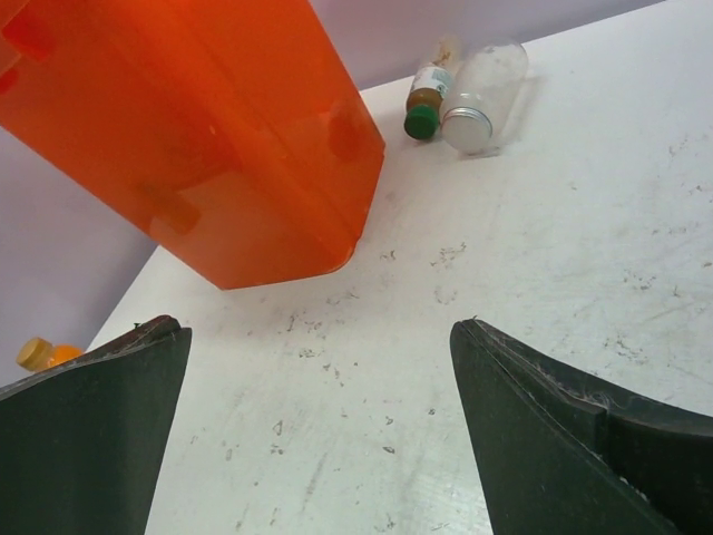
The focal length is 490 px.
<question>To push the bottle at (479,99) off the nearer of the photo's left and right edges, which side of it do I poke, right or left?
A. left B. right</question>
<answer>A. left</answer>
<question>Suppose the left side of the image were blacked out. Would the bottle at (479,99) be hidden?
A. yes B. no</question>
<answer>B. no</answer>
